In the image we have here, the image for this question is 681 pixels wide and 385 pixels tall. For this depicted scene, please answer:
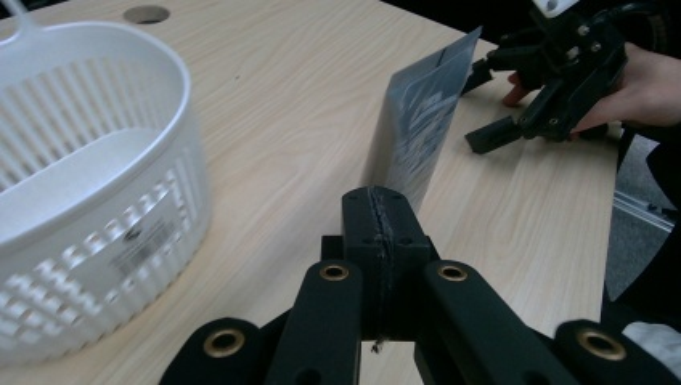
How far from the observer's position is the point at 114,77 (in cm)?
20.9

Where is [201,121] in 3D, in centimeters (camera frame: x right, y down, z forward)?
(-12.0, -6.2, 29.9)

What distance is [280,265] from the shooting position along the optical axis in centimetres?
22.3

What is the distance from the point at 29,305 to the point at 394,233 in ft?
0.47

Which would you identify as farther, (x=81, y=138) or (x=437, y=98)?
(x=81, y=138)

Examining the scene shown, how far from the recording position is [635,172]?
4.338ft

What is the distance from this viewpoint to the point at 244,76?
0.35 metres

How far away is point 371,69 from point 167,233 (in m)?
0.29

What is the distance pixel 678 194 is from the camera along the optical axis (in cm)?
29.1

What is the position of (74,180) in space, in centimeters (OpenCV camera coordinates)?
(-17.3, -0.8, 22.5)

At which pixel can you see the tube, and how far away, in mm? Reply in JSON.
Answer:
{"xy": [421, 127], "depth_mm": 151}

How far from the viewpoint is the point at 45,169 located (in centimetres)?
21.0

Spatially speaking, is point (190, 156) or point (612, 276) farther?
point (612, 276)

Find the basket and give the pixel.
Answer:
(89, 185)

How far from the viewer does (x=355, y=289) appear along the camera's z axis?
6.6 centimetres

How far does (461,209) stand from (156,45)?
0.23 metres

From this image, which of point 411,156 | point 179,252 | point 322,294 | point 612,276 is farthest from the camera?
point 612,276

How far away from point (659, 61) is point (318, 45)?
312 mm

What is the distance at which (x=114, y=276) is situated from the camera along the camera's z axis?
0.501ft
